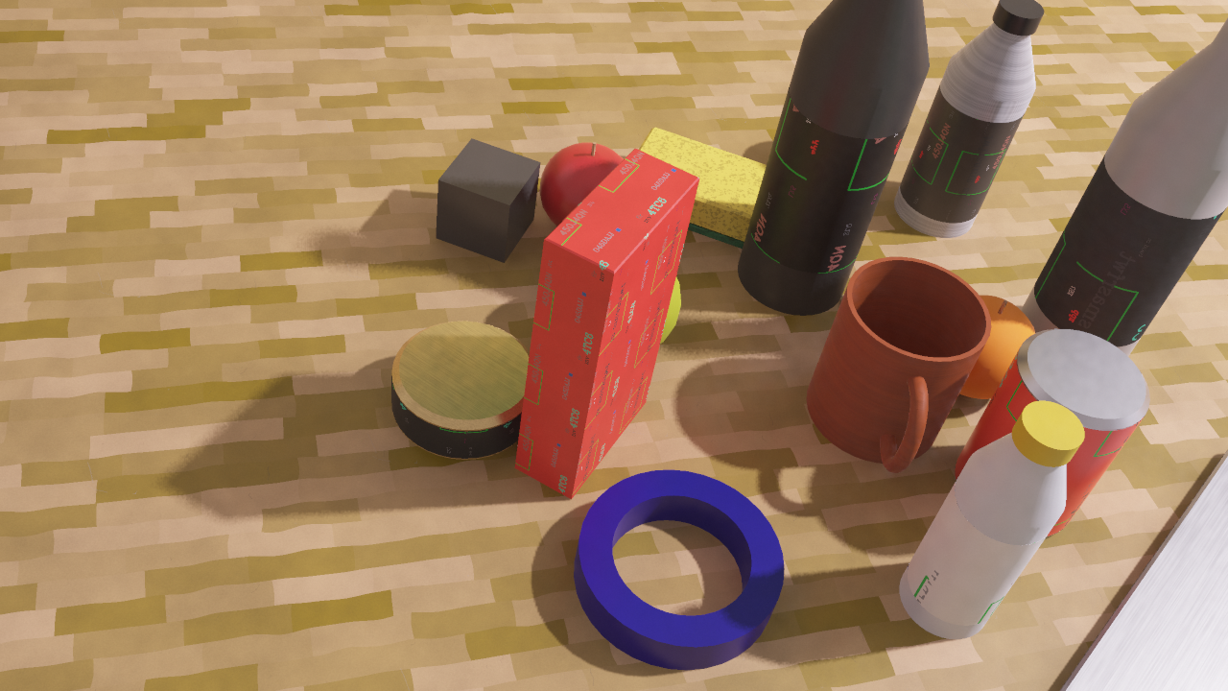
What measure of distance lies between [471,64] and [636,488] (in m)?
0.45

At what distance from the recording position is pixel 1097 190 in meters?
0.74

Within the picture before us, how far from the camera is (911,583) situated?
661 mm

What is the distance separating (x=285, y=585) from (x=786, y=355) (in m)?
0.35

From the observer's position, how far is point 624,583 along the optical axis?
0.63m

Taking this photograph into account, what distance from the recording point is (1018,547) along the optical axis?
0.60 meters

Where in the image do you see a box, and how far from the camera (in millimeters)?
(601,318), 585 millimeters

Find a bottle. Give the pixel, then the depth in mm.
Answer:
[992, 523], 591 mm

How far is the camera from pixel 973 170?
0.86 meters

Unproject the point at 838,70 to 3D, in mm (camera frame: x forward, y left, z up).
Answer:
(690, -128, 157)

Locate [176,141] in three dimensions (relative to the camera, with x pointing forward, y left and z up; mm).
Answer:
(857, 311, 145)

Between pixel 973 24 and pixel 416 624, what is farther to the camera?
pixel 973 24

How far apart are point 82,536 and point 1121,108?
2.939 feet

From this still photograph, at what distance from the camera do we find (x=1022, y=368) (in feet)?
2.17

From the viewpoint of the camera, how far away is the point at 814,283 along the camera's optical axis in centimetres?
80.1

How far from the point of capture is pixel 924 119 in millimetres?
1007

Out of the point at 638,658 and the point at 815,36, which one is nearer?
the point at 638,658

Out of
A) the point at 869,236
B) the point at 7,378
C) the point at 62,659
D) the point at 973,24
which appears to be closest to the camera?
the point at 62,659

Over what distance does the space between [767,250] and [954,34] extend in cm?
43.8
